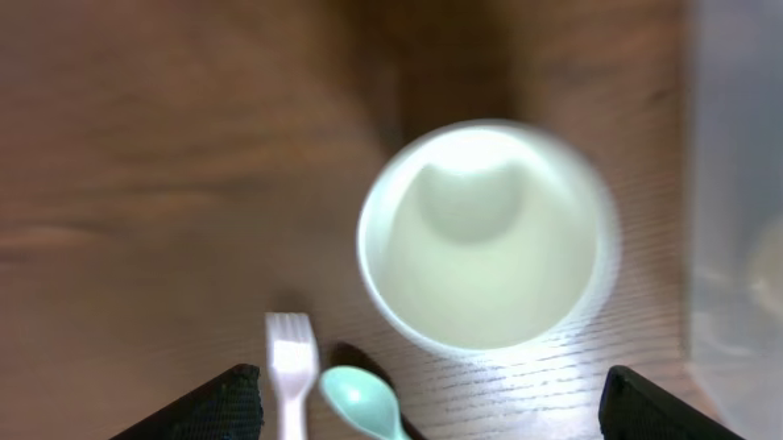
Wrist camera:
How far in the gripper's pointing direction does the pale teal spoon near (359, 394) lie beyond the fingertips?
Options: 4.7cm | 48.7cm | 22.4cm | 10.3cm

10.3cm

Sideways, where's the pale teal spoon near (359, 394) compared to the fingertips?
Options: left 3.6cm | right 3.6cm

left 3.6cm

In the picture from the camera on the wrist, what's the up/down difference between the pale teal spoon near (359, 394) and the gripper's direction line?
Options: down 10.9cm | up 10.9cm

down 10.9cm

